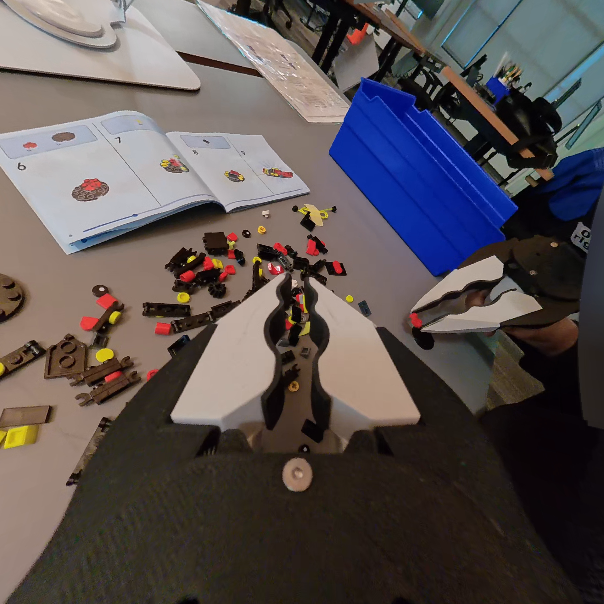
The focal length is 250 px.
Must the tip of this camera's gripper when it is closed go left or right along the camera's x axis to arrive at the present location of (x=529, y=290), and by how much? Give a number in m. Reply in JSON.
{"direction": "right", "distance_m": 0.217}

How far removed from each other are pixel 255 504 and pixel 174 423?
0.097 feet

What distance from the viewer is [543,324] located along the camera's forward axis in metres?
0.226

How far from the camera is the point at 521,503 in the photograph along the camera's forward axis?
0.204 metres

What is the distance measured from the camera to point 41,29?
236 millimetres

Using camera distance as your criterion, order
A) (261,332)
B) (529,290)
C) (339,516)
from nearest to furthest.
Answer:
(339,516), (261,332), (529,290)

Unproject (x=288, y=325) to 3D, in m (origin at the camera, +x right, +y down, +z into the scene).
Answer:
(-0.012, 0.019, 0.213)

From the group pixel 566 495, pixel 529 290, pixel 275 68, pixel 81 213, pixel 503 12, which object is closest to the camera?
pixel 81 213

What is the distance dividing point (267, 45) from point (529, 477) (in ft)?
2.572

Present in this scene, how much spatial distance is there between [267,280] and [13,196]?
0.574ft

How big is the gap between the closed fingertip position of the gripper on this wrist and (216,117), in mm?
288

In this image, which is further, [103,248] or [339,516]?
[103,248]

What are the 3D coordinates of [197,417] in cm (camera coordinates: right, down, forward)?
(-2.6, 2.9, 6.4)

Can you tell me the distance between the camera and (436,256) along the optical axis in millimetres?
380

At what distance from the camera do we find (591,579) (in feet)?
0.510

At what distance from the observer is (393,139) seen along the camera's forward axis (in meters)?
0.341

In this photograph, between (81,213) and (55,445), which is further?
(81,213)

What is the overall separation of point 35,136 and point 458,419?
29.6 cm

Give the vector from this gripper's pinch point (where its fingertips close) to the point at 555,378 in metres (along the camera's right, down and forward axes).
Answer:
(0.314, 0.109, 0.161)

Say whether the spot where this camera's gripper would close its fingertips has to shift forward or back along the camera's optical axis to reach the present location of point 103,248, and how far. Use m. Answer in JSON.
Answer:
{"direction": "forward", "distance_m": 0.022}

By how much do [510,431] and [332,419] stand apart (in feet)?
1.001

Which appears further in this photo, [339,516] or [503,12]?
[503,12]

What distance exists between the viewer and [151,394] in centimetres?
7.0

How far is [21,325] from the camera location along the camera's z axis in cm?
13.5

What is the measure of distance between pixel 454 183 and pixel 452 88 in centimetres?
165.6

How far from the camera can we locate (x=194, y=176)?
8.63 inches

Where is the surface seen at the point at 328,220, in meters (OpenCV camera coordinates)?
(0.034, -0.104, 0.326)
